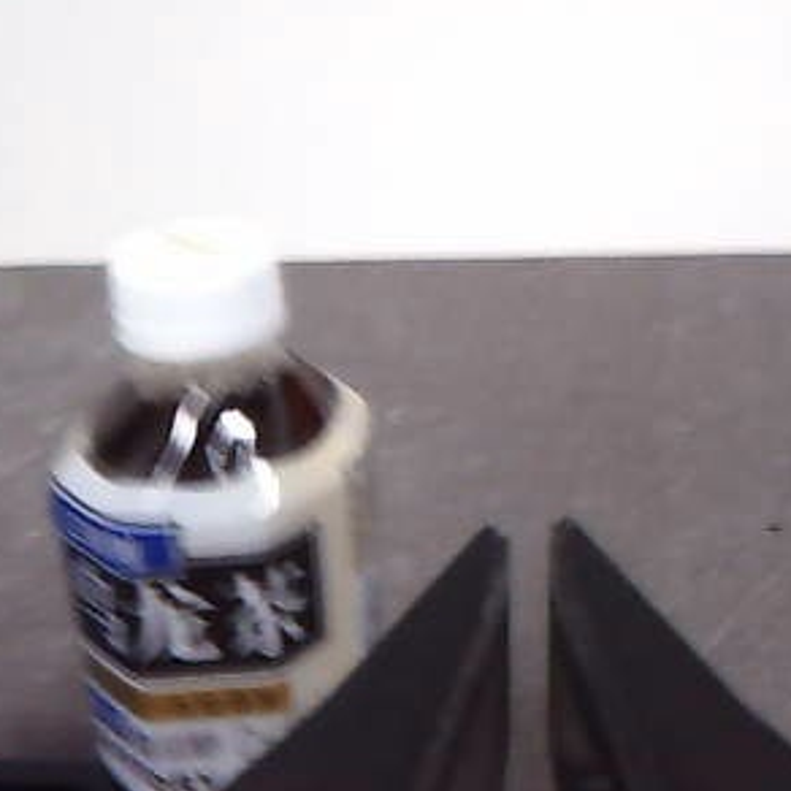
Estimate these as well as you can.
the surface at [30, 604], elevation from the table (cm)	0
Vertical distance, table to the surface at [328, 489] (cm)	16
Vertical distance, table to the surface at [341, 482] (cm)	16
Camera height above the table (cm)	29
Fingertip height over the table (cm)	21
